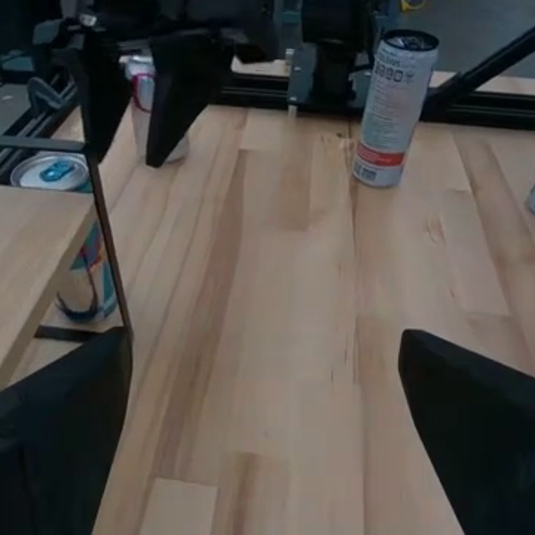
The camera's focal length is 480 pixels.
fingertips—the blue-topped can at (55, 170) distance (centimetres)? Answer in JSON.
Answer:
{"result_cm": 27.5}
